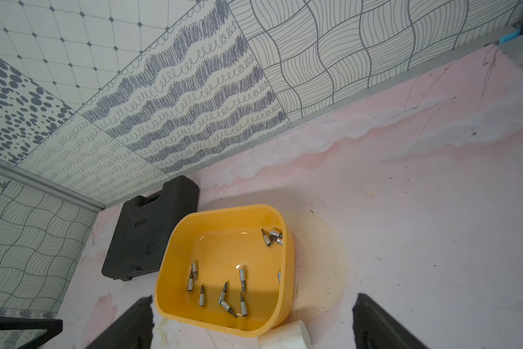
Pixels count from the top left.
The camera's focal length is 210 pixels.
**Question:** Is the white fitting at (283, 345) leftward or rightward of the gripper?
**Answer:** right

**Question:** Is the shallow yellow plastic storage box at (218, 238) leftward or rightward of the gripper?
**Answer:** left

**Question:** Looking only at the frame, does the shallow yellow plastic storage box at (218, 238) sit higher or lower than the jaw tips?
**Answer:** higher

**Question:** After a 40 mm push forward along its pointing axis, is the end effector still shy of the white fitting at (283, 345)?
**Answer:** yes

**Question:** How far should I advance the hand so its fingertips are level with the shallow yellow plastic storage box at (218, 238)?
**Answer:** 27.6 cm

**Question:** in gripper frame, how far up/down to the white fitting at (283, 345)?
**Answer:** 18.6 cm down

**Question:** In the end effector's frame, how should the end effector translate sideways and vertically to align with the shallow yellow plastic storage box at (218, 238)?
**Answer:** 6.7 cm to the left, then 19.1 cm down

